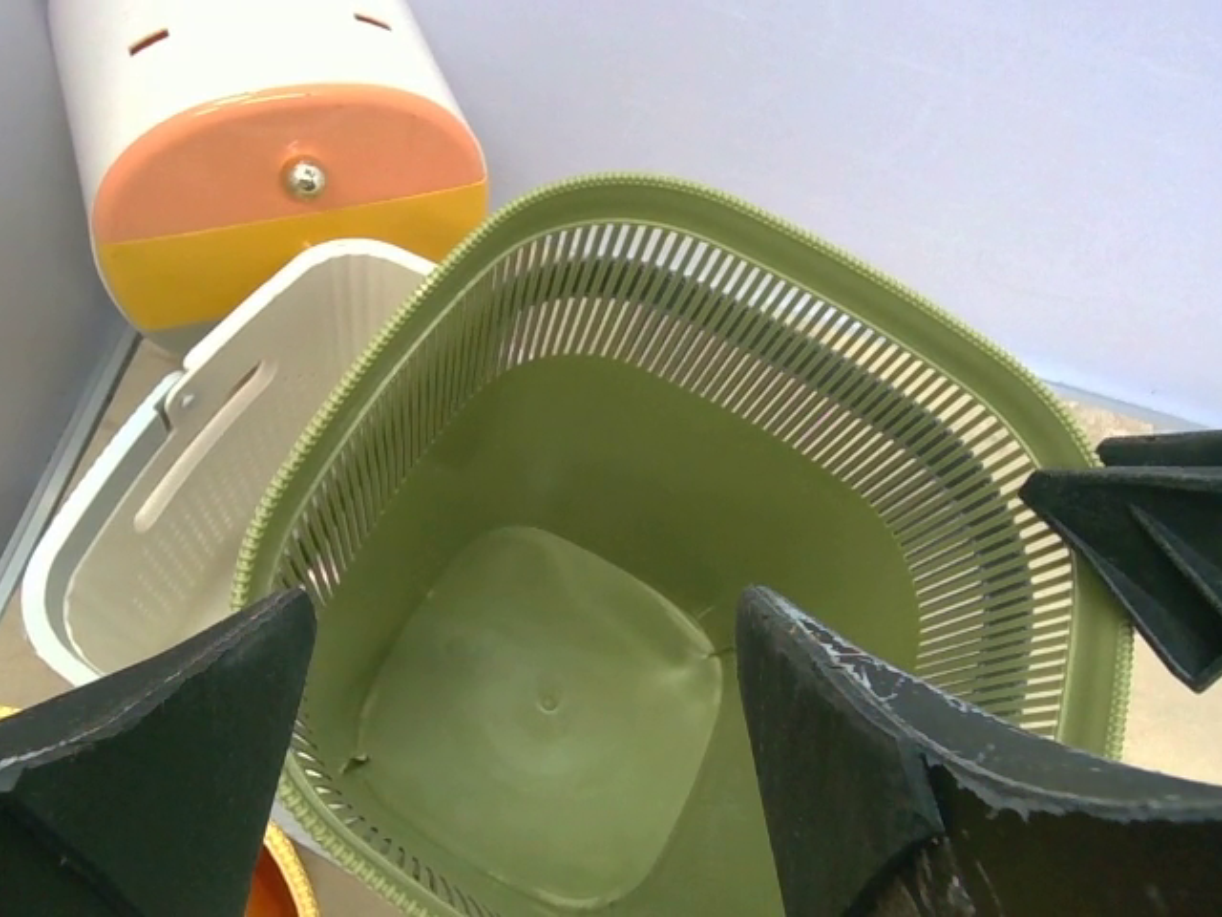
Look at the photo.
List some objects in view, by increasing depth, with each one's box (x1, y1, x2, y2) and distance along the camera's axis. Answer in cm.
1. white orange container: [50, 0, 487, 350]; 40.4 cm
2. white plastic basket: [21, 241, 433, 686]; 42.2 cm

